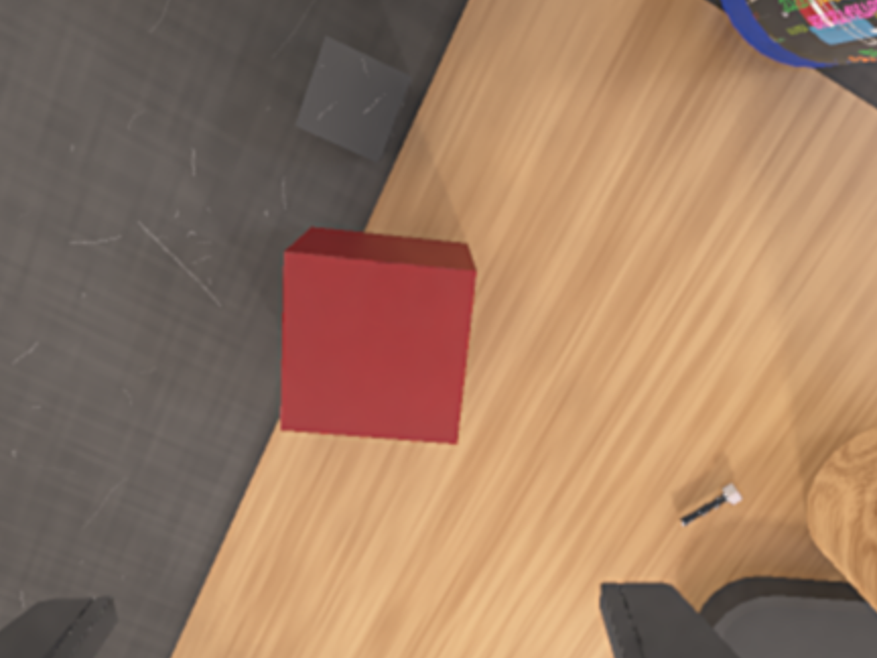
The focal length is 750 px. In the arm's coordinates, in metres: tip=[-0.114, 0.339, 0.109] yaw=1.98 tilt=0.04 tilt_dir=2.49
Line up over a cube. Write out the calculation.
Cube: at (376, 336)
Going straight down, the gripper lands at: (391, 368)
Gap right in the image ≈ -0.003 m
Gap up in the image ≈ 0.009 m
Image right, in the arm's axes = (cos(yaw), sin(yaw)) = (cos(1.98), sin(1.98)) = (-0.398, 0.917)
Image up, in the arm's axes = (-sin(yaw), cos(yaw)) = (-0.917, -0.398)
Move = gap right × image right + gap up × image up = -0.003 × (-0.398, 0.917) + 0.009 × (-0.917, -0.398) = (-0.007, -0.006) m
Target = tip + move = (-0.114, 0.339) + (-0.007, -0.006) = (-0.121, 0.333) m
Length of the move = √((-0.007)² + (-0.006)²) = 0.009 m
Lined up before moving (within 0.02 m)? 0.009 < 0.02, so yes
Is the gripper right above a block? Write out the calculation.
Block: at (354, 100)
Going straight down, the gripper lands at: (391, 368)
Gap right in the image ≈ -0.006 m
Gap up in the image ≈ 0.064 m
Image right, in the arm's axes = (cos(yaw), sin(yaw)) = (cos(1.98), sin(1.98)) = (-0.398, 0.917)
Image up, in the arm's axes = (-sin(yaw), cos(yaw)) = (-0.917, -0.398)
Move = gap right × image right + gap up × image up = -0.006 × (-0.398, 0.917) + 0.064 × (-0.917, -0.398) = (-0.056, -0.031) m
Target = tip + move = (-0.114, 0.339) + (-0.056, -0.031) = (-0.170, 0.308) m
Length of the move = √((-0.056)² + (-0.031)²) = 0.064 m
Lined up (within 0.02 m)? 0.064 ≥ 0.02, so no
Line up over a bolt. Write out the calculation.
Bolt: at (713, 504)
Going straight down, the gripper lands at: (391, 368)
Gap right in the image ≈ 0.105 m
Gap up in the image ≈ -0.066 m
Image right, in the arm's axes = (cos(yaw), sin(yaw)) = (cos(1.98), sin(1.98)) = (-0.398, 0.917)
Image up, in the arm's axes = (-sin(yaw), cos(yaw)) = (-0.917, -0.398)
Move = gap right × image right + gap up × image up = 0.105 × (-0.398, 0.917) + (-0.066) × (-0.917, -0.398) = (0.019, 0.123) m
Target = tip + move = (-0.114, 0.339) + (0.019, 0.123) = (-0.095, 0.462) m
Length of the move = √(0.019² + 0.123²) = 0.124 m
Lined up before moving (within 0.02 m)? 0.124 ≥ 0.02, so no
